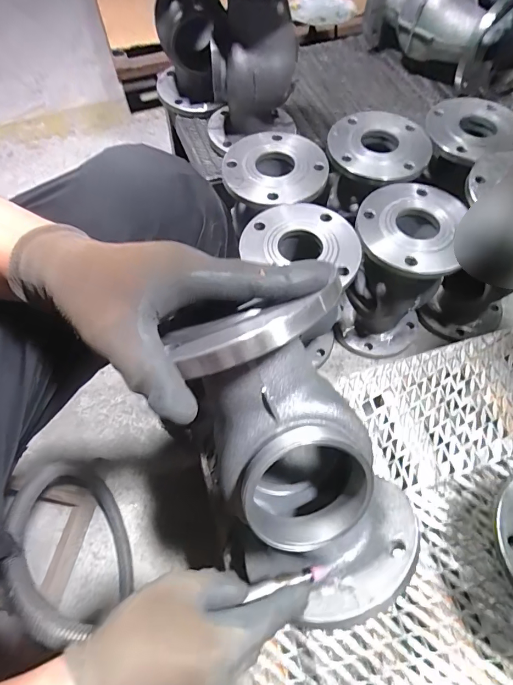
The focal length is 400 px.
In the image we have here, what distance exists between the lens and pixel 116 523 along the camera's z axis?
62.4 cm

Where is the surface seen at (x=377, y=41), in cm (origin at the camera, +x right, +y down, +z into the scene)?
(30.6, -76.3, 101.8)

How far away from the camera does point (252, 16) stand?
0.612m

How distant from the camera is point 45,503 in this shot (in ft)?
2.215

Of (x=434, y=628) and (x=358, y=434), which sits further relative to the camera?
(x=434, y=628)

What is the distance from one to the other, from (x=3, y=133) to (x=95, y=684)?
4.516ft

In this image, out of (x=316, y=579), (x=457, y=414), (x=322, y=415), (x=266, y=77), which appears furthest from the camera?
(x=266, y=77)

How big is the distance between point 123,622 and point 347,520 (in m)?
0.179

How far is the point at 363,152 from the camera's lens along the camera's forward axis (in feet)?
2.230

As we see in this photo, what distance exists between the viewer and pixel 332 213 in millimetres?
618

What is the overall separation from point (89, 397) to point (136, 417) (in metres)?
0.106

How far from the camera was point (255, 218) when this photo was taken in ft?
2.021

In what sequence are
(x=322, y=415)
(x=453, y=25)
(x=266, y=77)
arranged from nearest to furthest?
(x=322, y=415)
(x=266, y=77)
(x=453, y=25)

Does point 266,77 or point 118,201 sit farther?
point 266,77

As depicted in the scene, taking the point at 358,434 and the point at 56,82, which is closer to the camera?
the point at 358,434

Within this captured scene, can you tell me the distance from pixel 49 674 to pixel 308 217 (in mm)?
581

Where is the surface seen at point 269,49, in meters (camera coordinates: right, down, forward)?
(0.021, -0.464, 0.635)

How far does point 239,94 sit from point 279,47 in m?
0.113

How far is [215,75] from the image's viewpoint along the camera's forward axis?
27.36 inches

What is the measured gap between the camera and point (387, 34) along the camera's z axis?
0.982 m

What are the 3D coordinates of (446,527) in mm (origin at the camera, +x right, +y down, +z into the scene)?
(229, 223, 484)

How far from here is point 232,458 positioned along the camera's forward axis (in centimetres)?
32.0

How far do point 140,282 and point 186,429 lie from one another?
0.525 meters
